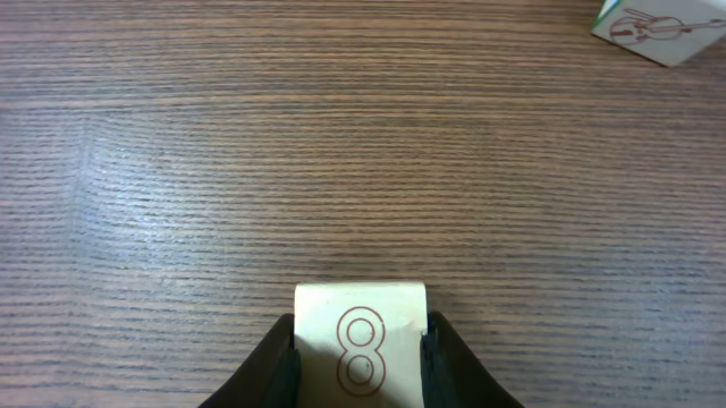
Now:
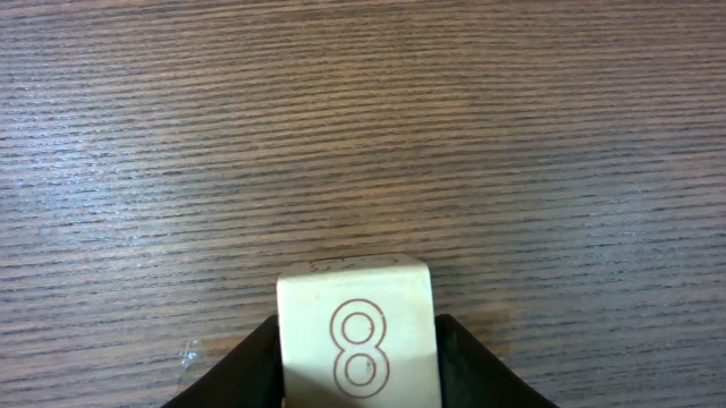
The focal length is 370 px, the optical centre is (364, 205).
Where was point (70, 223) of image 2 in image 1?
[187, 278]
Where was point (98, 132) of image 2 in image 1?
[221, 202]
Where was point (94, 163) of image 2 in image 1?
[214, 228]
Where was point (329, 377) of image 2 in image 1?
moved
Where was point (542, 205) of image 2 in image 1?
[606, 313]
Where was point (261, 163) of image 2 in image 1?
[353, 245]
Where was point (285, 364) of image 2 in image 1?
moved
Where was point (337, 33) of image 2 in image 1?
[430, 139]
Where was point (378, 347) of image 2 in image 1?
moved
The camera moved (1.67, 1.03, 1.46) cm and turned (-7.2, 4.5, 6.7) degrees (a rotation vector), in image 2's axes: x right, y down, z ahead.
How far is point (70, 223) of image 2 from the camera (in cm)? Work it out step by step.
In image 1: (187, 278)
Lens distortion: small
Without the rotation = (187, 278) rotated by (7.2, -4.5, -6.7) degrees = (161, 255)
Shift in x = 161 - 70 = 91 px
Pixels from centre = 161 - 364 = -203 px
Depth = (focal length * move right - pixels from centre * move ahead) / shift = (370 * 1.67 - (-203) * 1.46) / 91 = (617.9 - (-296.38)) / 91 = 914.28 / 91 = 10.0 cm
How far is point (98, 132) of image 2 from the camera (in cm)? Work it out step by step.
In image 1: (221, 202)
Lens distortion: small
Without the rotation = (221, 202) rotated by (7.2, -4.5, -6.7) degrees = (183, 174)
Shift in x = 183 - 98 = 85 px
Pixels from centre = 183 - 364 = -181 px
Depth = (focal length * move right - pixels from centre * move ahead) / shift = (370 * 1.67 - (-181) * 1.46) / 85 = (617.9 - (-264.26)) / 85 = 882.16 / 85 = 10.4 cm
